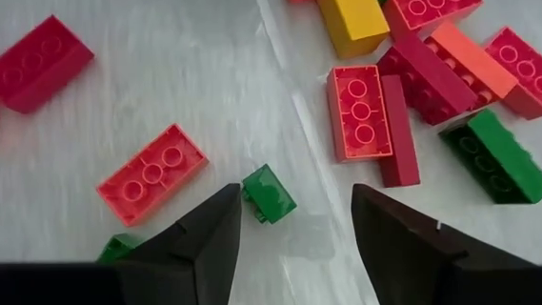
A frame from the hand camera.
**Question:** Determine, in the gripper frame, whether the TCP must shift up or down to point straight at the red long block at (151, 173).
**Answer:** To aim directly at the red long block at (151, 173), the end effector must shift, in its own frame, down.

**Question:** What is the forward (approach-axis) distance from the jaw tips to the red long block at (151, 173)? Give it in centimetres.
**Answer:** For the fingertips to be even with the red long block at (151, 173), the arm must advance 8.4cm.

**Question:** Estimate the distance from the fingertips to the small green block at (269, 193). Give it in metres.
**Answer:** Distance from the claw tips to the small green block at (269, 193) is estimated at 0.076m.

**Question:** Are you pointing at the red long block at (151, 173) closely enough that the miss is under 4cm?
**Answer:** nope

